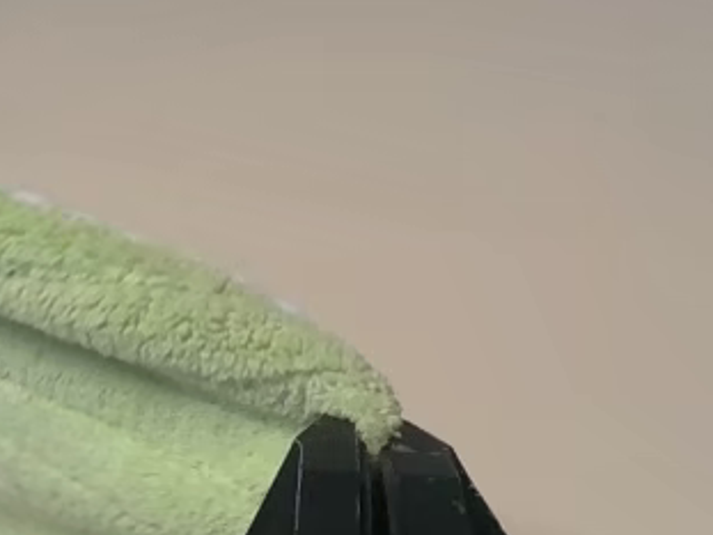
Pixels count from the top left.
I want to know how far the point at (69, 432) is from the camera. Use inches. From where the picture was taken, the point at (69, 432) is about 6.1 in away.
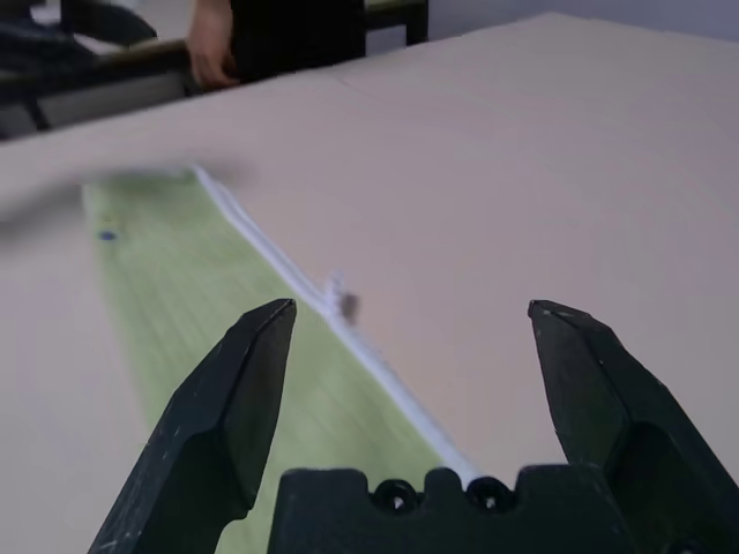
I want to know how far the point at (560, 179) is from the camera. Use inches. From where the picture was taken, the point at (560, 179) is about 16.2 in away.
